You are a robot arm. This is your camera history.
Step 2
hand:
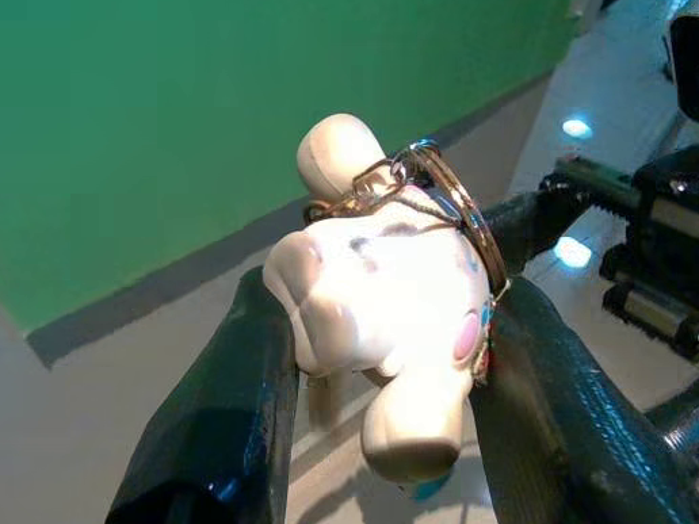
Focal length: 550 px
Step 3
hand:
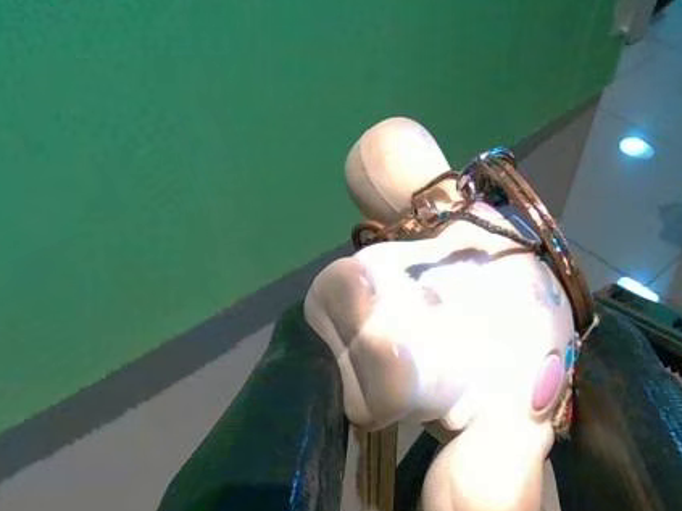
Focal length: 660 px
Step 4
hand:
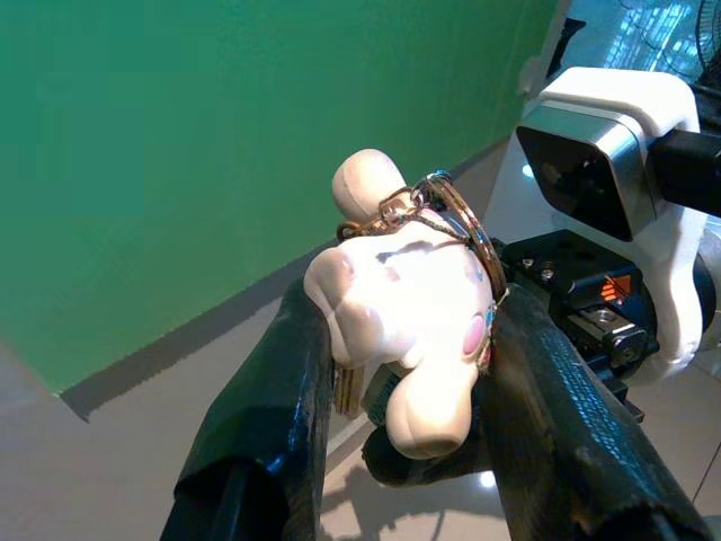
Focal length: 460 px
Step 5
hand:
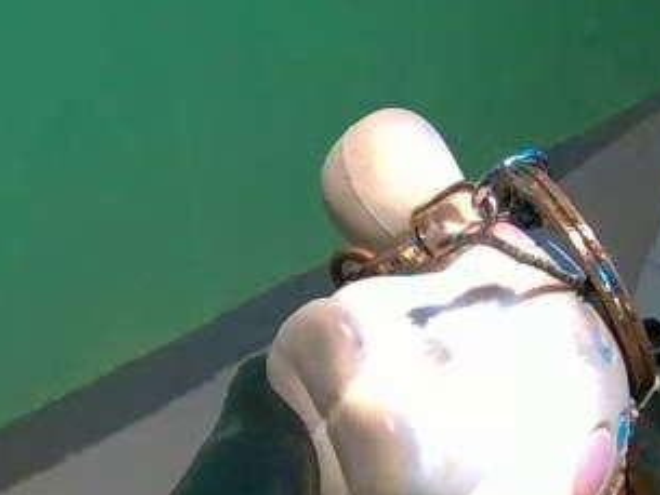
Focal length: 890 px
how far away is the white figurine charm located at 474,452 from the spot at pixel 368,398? ~1.1 centimeters
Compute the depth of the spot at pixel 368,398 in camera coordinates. ~7.8 centimeters
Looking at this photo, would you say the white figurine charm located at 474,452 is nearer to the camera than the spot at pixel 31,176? yes
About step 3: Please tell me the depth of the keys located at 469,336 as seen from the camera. ~7.8 centimeters
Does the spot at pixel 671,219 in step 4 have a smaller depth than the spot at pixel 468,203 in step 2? no
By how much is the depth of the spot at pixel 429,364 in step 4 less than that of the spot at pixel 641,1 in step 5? 42.0 centimeters
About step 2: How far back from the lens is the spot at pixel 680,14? ~14.4 centimeters
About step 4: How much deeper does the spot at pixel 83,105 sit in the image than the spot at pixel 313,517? ~16.6 centimeters
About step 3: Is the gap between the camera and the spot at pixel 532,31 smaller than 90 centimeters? yes
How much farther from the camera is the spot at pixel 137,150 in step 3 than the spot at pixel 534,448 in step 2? 24.2 centimeters
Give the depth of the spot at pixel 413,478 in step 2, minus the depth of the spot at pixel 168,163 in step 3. -24.6 centimeters
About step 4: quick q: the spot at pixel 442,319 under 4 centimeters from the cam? no
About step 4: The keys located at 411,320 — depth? ~8.0 centimeters
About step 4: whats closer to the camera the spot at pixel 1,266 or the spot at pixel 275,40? the spot at pixel 1,266
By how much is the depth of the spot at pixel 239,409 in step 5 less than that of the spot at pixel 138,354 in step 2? 34.6 centimeters
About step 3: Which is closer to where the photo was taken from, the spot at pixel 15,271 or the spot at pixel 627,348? the spot at pixel 627,348
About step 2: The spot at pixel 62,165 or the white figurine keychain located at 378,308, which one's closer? the white figurine keychain located at 378,308
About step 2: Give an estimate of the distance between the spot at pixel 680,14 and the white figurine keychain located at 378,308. ~12.5 centimeters
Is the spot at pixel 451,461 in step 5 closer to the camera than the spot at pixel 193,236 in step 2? yes
